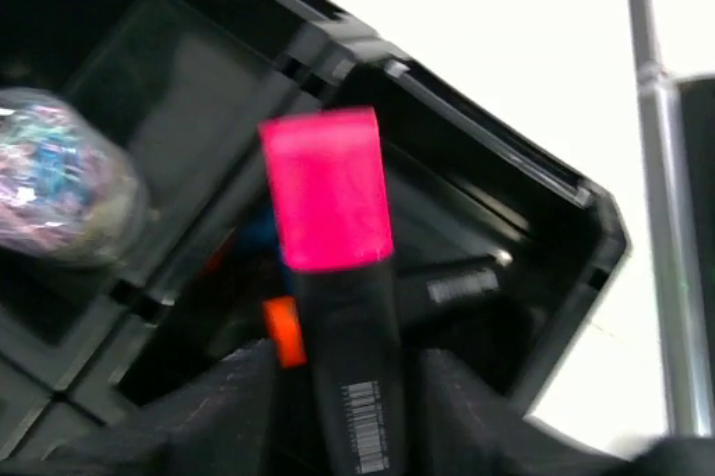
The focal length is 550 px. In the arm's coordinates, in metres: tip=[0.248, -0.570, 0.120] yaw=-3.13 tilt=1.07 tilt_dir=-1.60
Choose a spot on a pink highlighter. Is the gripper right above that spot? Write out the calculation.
Pink highlighter: at (335, 293)
Where the gripper would land: (346, 359)
Error right in the image: about -0.003 m
Error up in the image: about 0.015 m
Image right, in the arm's axes = (cos(yaw), sin(yaw)) = (cos(-3.13), sin(-3.13)) = (-1.000, -0.012)
Image up, in the arm's axes = (-sin(yaw), cos(yaw)) = (0.012, -1.000)
Move = error right * image right + error up * image up = -0.003 * (-1.000, -0.012) + 0.015 * (0.012, -1.000) = (0.003, -0.015) m
New position = tip + move = (0.248, -0.570) + (0.003, -0.015) = (0.251, -0.585) m
Distance to move = sqrt(0.003^2 + (-0.015)^2) = 0.015 m
Lined up (within 0.02 m)? 0.015 < 0.02, so yes
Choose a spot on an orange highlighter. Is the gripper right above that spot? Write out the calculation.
Orange highlighter: at (284, 332)
Where the gripper would land: (346, 359)
Error right in the image: about -0.017 m
Error up in the image: about 0.006 m
Image right, in the arm's axes = (cos(yaw), sin(yaw)) = (cos(-3.13), sin(-3.13)) = (-1.000, -0.012)
Image up, in the arm's axes = (-sin(yaw), cos(yaw)) = (0.012, -1.000)
Move = error right * image right + error up * image up = -0.017 * (-1.000, -0.012) + 0.006 * (0.012, -1.000) = (0.017, -0.006) m
New position = tip + move = (0.248, -0.570) + (0.017, -0.006) = (0.265, -0.576) m
Distance to move = sqrt(0.017^2 + (-0.006)^2) = 0.018 m
Lined up (within 0.02 m)? 0.018 < 0.02, so yes
